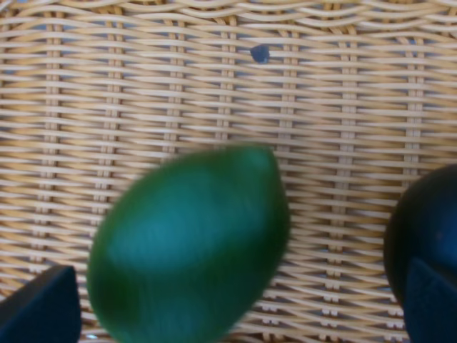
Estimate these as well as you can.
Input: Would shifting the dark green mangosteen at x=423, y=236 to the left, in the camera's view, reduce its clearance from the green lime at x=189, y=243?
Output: yes
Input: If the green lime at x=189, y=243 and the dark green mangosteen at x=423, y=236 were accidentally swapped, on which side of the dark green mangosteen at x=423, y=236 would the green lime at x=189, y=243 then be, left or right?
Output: right
